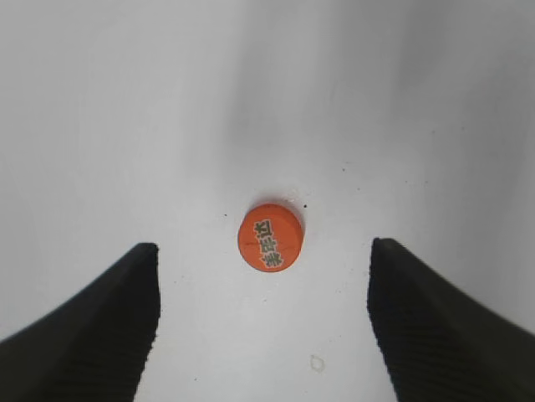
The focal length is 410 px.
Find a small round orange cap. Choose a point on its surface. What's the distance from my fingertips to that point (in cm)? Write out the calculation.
Where the fingertips would meet: pixel (265, 271), depth ≈ 12.1 cm
Small round orange cap: pixel (270, 236), depth ≈ 17.9 cm
Forward = object depth - fingertip depth = 17.9 - 12.1 = 5.8 cm
Right of the fingertips ≈ 0.2 cm
Down from the fingertips ≈ -0.3 cm
Total distance = √(forward² + right² + down²) = √(5.8² + 0.2² + (-0.3)²) = 5.8 cm
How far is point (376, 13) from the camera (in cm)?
16.2
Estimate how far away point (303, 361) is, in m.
0.203
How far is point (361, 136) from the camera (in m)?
0.174
